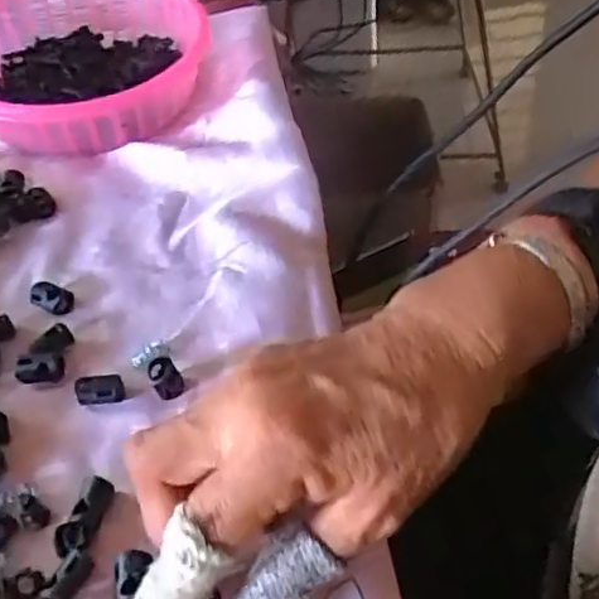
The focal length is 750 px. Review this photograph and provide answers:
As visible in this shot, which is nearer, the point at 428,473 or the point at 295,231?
the point at 428,473

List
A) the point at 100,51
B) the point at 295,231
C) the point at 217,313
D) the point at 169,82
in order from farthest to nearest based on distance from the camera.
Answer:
the point at 100,51
the point at 169,82
the point at 295,231
the point at 217,313

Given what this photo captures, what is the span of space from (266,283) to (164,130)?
0.17 meters

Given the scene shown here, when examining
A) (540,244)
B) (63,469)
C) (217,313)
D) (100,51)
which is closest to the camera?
(540,244)

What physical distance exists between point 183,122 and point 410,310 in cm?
27.9

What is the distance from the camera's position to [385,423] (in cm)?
23.4

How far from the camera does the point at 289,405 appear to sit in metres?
0.23

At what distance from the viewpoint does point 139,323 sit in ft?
1.21

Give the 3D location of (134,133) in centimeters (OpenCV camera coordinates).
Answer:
(-10.3, -10.4, 47.8)

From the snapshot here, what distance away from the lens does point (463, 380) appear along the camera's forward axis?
9.70 inches

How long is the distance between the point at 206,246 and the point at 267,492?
20.0 centimetres

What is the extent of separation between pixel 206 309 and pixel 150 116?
0.16 m

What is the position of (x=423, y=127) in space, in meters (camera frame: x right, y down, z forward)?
(0.181, -0.250, 1.081)

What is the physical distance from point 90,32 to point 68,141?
0.492 feet

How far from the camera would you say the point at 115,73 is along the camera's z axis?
0.53 meters

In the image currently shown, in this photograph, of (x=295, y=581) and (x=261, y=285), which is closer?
(x=295, y=581)

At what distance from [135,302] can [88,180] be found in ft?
0.40

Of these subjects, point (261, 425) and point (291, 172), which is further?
point (291, 172)

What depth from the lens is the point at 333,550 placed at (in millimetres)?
245

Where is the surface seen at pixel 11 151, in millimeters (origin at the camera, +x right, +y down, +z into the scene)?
(-181, -93, 487)

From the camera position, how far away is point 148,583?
24.2 cm

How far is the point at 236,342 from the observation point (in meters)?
0.35

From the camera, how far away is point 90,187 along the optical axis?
45.9 centimetres
